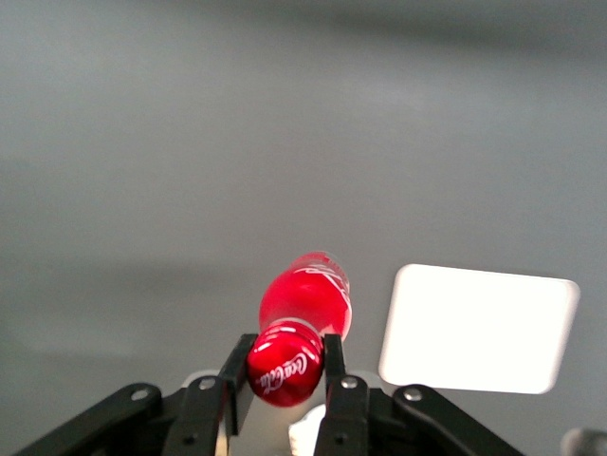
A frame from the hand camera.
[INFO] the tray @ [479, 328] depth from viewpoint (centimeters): 74.9
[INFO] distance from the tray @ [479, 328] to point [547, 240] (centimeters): 22.2
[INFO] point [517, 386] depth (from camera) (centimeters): 78.4
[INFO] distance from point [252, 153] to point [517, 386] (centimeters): 74.0
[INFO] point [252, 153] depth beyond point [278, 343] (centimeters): 52.2
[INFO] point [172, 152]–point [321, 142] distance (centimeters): 26.5
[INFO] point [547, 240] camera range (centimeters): 72.5
